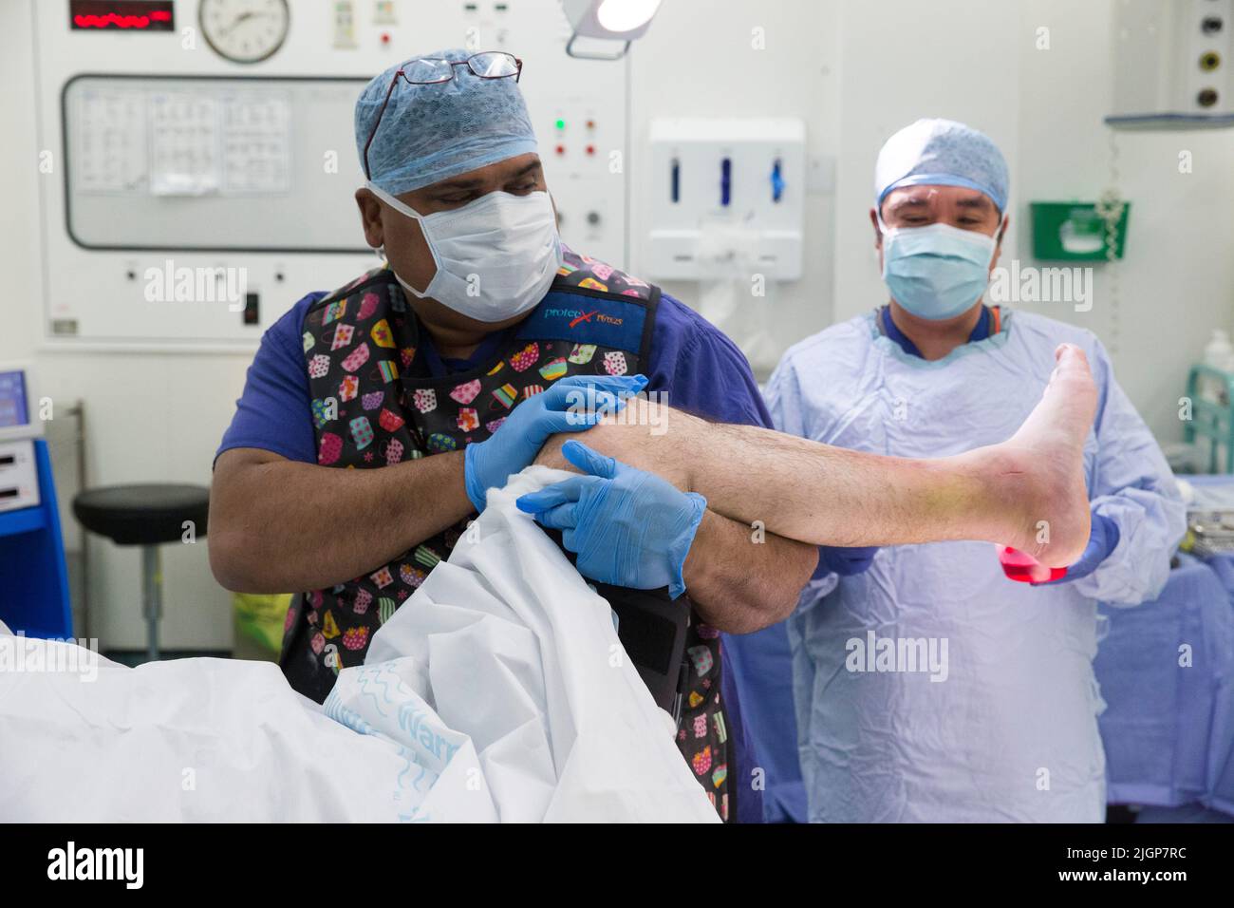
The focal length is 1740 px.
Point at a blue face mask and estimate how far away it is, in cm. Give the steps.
Position in the image: (936, 268)
Edges: (883, 266), (988, 271)
Apparent span = √((988 - 883)² + (271 - 266)²) = 105 px
Actual span ≈ 14.2 cm
Depth = focal length × actual span / apparent span = 1740 × 14.2 / 105 = 235.3 cm
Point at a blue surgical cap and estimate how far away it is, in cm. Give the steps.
Position in the image: (439, 126)
Edges: (356, 141), (526, 111)
Apparent span = √((526 - 356)² + (141 - 111)²) = 173 px
Actual span ≈ 17.9 cm
Depth = focal length × actual span / apparent span = 1740 × 17.9 / 173 = 180.0 cm
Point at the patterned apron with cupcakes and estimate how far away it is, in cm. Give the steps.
Position in the image: (453, 416)
Edges: (379, 268), (724, 817)
Apparent span = √((724 - 379)² + (817 - 268)²) = 648 px
Actual span ≈ 68.9 cm
Depth = focal length × actual span / apparent span = 1740 × 68.9 / 648 = 185.0 cm
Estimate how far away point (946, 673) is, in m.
2.27
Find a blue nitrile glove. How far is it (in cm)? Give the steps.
Position in the image: (621, 520)
Edges: (547, 485), (685, 558)
Apparent span = √((685 - 547)² + (558 - 485)²) = 156 px
Actual span ≈ 13.9 cm
Depth = focal length × actual span / apparent span = 1740 × 13.9 / 156 = 155.0 cm
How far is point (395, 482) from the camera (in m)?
1.74
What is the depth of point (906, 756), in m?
2.29
